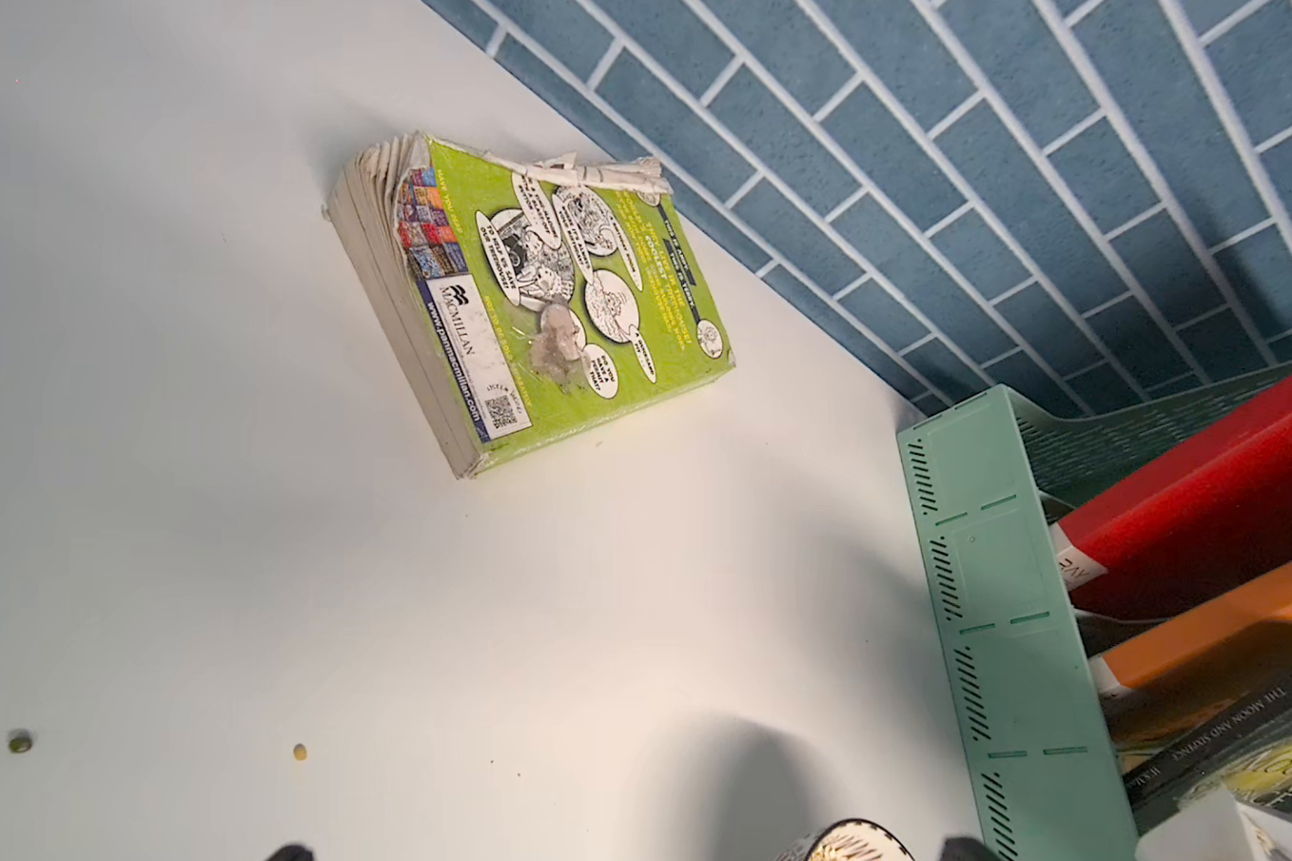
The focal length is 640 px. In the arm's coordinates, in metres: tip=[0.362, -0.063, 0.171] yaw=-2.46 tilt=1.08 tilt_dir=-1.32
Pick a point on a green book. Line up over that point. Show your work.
Green book: at (543, 303)
Going straight down, the gripper lands at: (335, 842)
Gap right in the image ≈ 0.039 m
Gap up in the image ≈ 0.199 m
Image right, in the arm's axes = (cos(yaw), sin(yaw)) = (cos(-2.46), sin(-2.46)) = (-0.777, -0.630)
Image up, in the arm's axes = (-sin(yaw), cos(yaw)) = (0.630, -0.777)
Move = gap right * image right + gap up * image up = 0.039 * (-0.777, -0.630) + 0.199 * (0.630, -0.777) = (0.095, -0.179) m
Target = tip + move = (0.362, -0.063) + (0.095, -0.179) = (0.457, -0.242) m
Distance to move = sqrt(0.095^2 + (-0.179)^2) = 0.203 m
Already lined up (within 0.02 m)? 0.203 >= 0.02, so no
